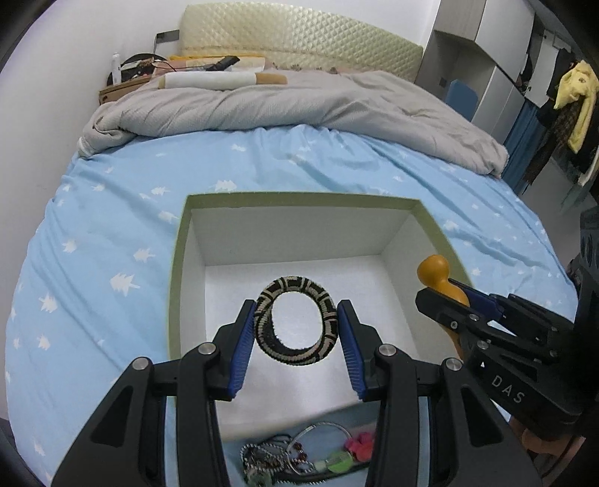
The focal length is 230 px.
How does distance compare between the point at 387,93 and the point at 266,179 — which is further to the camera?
the point at 387,93

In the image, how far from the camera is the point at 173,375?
6.4 cm

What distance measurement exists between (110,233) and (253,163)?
273mm

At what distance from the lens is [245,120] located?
46.0 cm

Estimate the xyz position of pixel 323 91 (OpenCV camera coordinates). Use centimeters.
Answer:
(7.2, -41.3, 51.2)

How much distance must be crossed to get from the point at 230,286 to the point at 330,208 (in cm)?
13.3

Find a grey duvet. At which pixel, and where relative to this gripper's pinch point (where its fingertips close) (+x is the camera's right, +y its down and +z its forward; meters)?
[300, 101], offset (0.009, -0.389, 0.354)

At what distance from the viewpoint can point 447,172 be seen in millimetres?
545

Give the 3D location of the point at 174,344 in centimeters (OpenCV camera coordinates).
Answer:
(-6.8, 5.5, 10.8)

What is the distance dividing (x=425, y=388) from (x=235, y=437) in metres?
0.176

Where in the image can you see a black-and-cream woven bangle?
[296, 322]

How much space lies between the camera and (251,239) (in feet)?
0.745

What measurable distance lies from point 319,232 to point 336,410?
0.602 feet

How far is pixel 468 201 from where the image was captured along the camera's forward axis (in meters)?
0.485

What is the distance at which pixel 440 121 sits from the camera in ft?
2.398

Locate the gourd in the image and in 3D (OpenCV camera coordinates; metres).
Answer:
(434, 272), at (0.101, 0.019, 0.146)

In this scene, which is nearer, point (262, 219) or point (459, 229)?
point (262, 219)

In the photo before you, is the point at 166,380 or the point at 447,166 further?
the point at 447,166

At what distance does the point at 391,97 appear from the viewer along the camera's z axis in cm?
82.1

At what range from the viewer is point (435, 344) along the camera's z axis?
202mm
